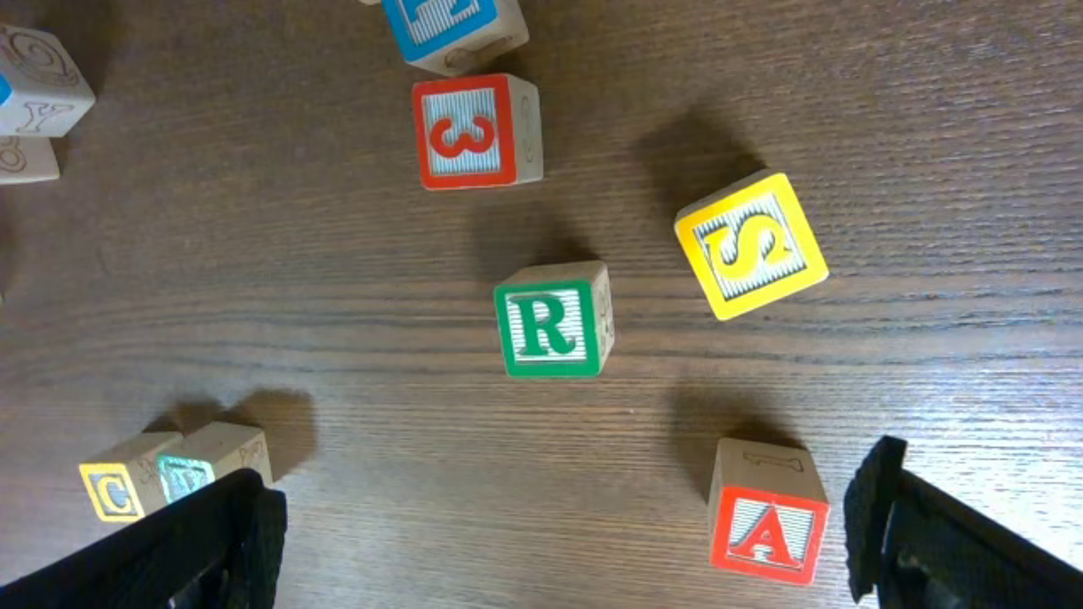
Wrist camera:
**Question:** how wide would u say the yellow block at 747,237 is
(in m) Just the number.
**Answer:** 0.030

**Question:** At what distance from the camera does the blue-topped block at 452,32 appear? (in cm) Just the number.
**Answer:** 15.1

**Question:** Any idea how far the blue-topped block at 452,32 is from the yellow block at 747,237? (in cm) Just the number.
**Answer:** 9.7

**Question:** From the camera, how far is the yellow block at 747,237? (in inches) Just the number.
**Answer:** 5.7

